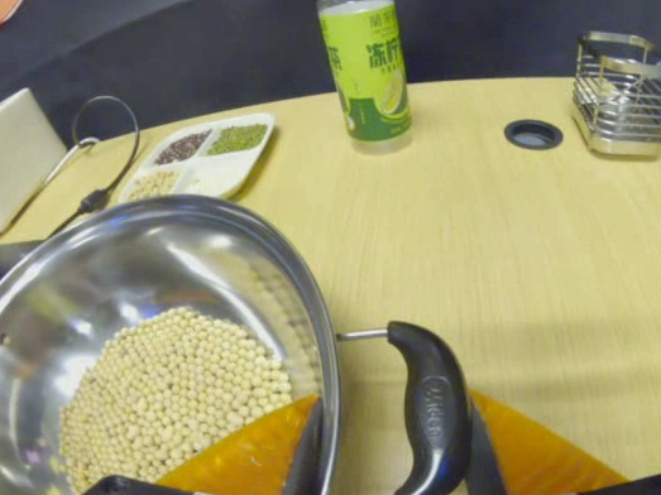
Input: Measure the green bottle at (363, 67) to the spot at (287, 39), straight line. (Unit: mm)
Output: 331
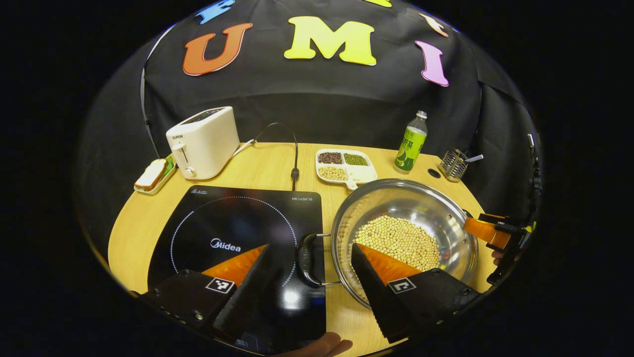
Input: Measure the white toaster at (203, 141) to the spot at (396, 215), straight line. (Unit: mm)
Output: 428
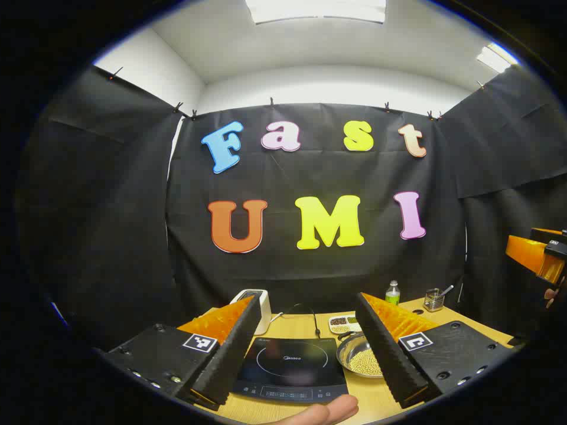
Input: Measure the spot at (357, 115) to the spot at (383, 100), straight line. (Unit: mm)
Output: 532
